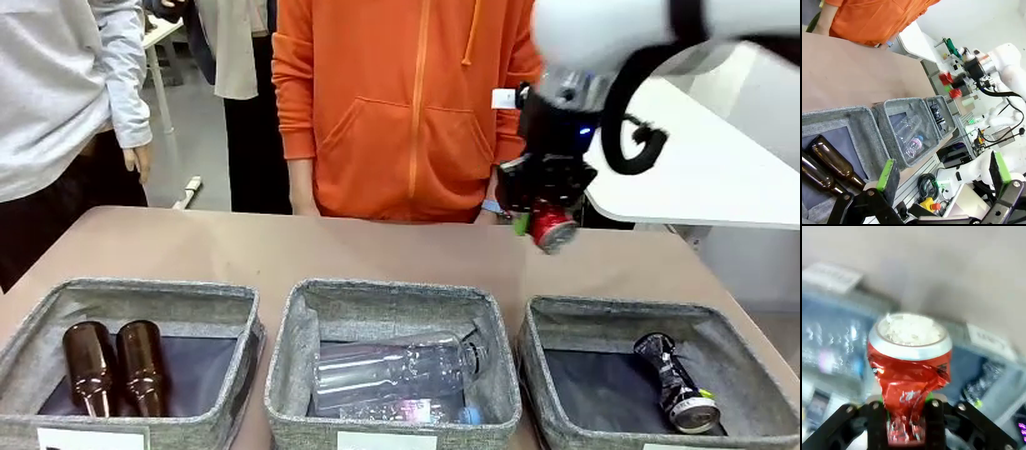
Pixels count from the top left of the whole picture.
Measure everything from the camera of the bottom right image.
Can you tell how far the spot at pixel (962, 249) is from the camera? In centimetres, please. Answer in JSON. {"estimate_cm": 27.8}
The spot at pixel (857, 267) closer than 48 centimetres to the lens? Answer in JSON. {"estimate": true}
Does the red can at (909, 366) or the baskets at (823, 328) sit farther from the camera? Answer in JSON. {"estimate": "baskets"}
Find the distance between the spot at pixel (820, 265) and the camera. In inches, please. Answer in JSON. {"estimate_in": 11.7}
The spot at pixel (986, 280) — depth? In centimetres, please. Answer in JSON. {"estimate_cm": 29.9}
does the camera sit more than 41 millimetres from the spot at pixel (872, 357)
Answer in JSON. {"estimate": true}
